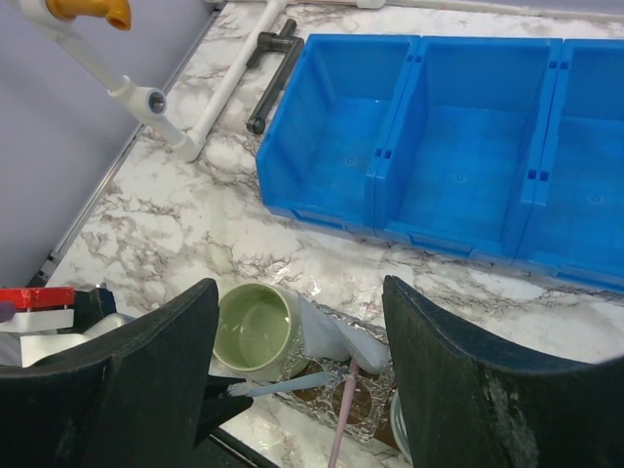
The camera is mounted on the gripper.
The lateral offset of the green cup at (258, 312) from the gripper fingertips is 2.4 in to the left.
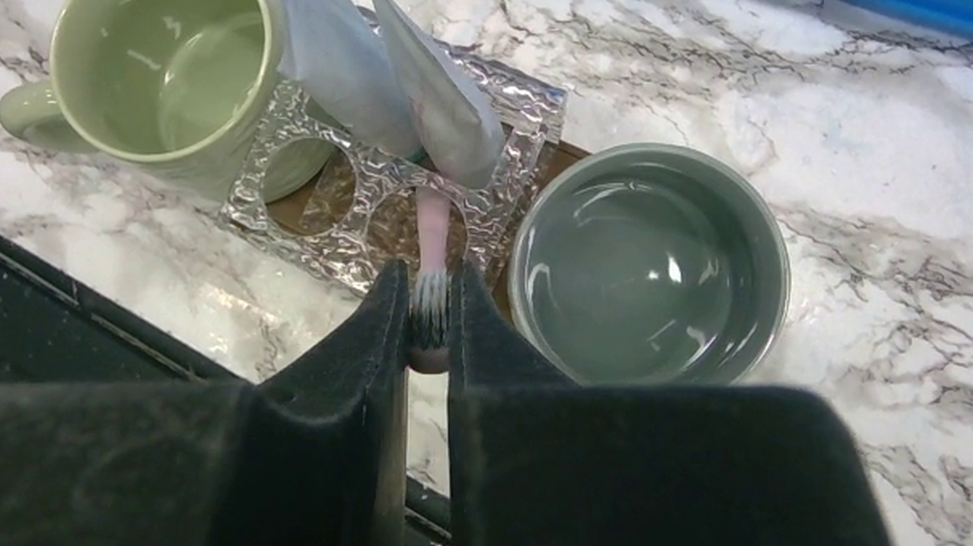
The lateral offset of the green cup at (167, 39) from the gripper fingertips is 5.3 in to the left.
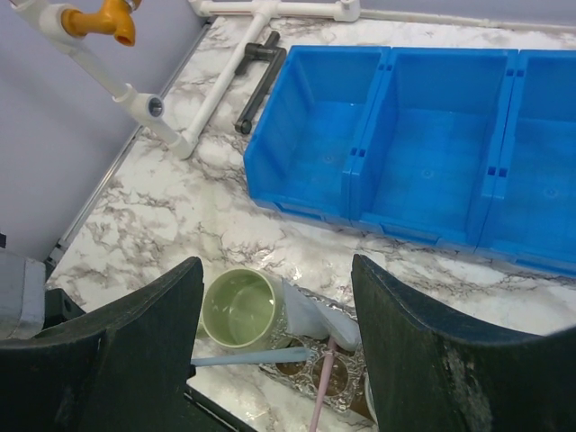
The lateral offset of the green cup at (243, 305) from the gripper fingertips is 2.3 in to the left.
